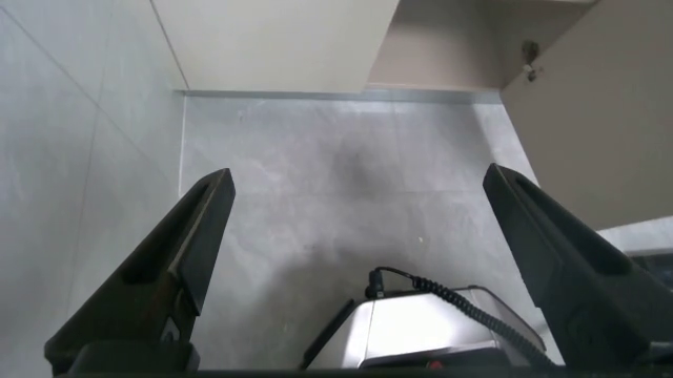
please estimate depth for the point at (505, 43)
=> Approx. 82.9 cm.
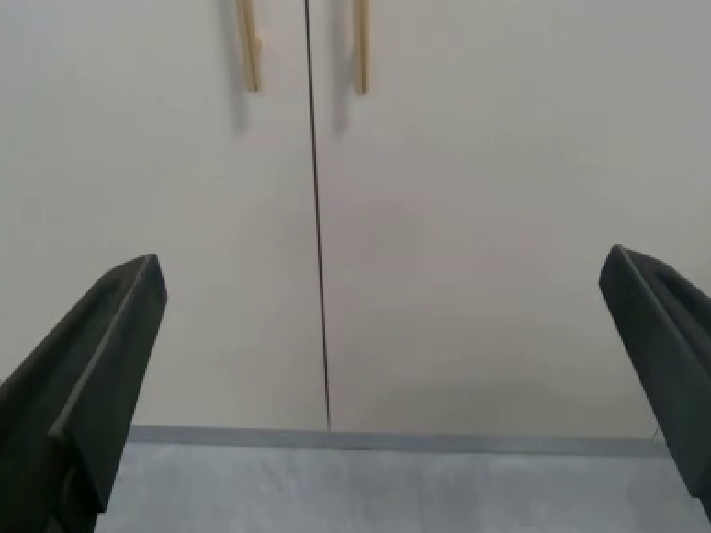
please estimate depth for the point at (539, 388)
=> Approx. 66.8 cm.
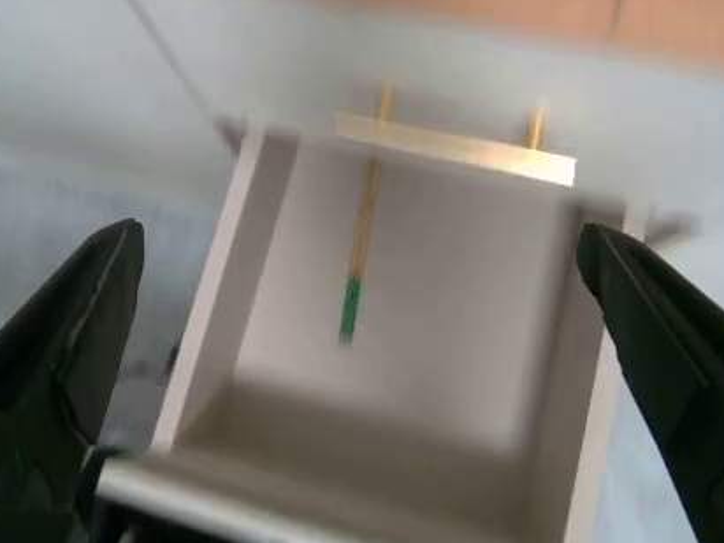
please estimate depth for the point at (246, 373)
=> Approx. 61.4 cm.
